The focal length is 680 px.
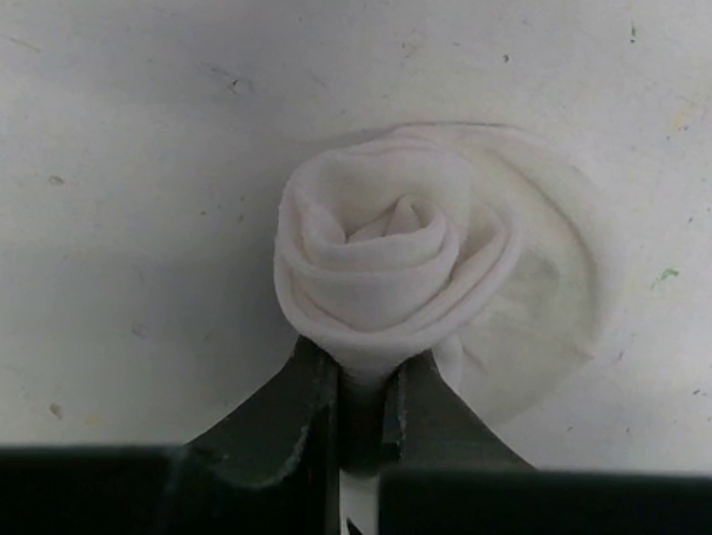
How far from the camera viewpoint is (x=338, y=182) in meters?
0.13

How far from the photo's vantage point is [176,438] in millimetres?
161

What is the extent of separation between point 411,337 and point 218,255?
0.148 ft

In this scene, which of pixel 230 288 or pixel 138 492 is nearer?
pixel 138 492

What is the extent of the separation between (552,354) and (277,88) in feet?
0.38

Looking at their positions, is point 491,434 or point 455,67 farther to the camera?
point 455,67

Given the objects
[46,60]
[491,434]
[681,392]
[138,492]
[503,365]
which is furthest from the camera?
[681,392]

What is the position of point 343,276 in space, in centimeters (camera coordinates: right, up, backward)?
(-0.2, -0.2, -12.3)

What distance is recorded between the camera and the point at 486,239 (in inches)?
5.74

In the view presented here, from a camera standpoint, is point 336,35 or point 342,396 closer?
point 342,396

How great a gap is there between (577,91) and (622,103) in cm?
1.5

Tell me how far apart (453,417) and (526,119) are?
0.09m

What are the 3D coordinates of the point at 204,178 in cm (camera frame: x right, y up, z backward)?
(-2.9, 1.7, -13.3)

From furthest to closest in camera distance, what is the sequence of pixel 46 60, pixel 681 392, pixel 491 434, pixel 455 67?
pixel 681 392
pixel 455 67
pixel 46 60
pixel 491 434

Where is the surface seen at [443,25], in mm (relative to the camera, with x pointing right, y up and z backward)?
(18, 49, -136)

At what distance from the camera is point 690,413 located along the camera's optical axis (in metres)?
0.24

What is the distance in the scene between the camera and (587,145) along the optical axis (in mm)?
166

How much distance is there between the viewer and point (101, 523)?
3.3cm

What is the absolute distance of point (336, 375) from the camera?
111 millimetres

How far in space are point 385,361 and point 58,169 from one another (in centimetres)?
6.7

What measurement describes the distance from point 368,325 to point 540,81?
7.1 centimetres

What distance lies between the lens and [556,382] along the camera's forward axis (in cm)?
20.4

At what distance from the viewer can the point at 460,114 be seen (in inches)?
5.83
